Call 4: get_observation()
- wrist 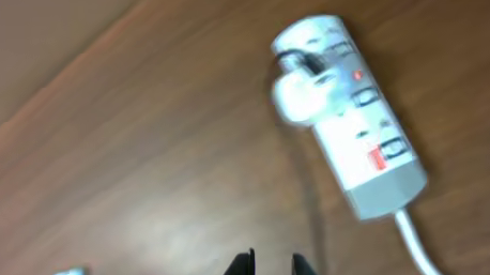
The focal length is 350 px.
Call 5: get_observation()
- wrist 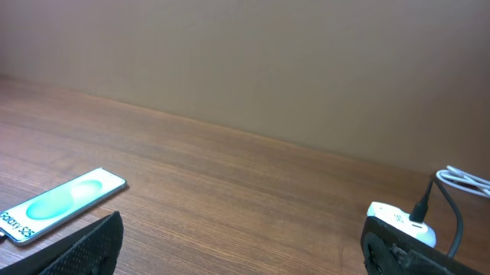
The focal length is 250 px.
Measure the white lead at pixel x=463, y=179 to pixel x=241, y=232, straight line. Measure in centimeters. 52.0 centimetres
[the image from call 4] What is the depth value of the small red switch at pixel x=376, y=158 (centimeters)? 29.0 centimetres
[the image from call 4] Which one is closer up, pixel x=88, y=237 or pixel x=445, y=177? pixel x=445, y=177
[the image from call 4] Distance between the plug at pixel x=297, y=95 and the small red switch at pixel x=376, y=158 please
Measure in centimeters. 8.8 centimetres
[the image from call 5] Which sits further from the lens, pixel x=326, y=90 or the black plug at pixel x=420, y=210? pixel x=326, y=90
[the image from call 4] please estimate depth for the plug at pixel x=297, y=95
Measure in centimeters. 29.9 centimetres
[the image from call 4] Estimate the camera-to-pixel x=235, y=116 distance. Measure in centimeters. 39.6 centimetres
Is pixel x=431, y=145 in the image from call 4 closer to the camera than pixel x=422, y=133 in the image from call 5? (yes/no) yes
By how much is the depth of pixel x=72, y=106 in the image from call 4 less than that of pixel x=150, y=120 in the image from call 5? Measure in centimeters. 8.5 centimetres
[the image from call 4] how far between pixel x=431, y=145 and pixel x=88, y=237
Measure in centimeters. 43.6 centimetres
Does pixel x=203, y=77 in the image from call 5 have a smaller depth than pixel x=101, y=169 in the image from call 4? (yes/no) no
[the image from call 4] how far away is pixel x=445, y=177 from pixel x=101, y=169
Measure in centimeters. 42.1 centimetres
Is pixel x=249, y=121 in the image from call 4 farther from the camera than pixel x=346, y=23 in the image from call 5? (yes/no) no
